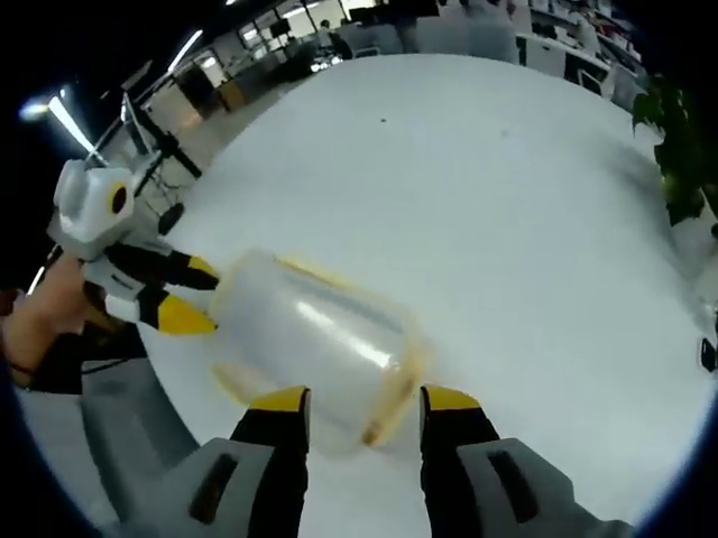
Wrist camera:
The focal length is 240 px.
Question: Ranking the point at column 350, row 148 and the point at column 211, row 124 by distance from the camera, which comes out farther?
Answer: The point at column 211, row 124

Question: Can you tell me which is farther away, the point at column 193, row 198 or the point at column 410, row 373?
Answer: The point at column 193, row 198

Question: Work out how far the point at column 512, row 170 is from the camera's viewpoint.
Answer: 24.7cm

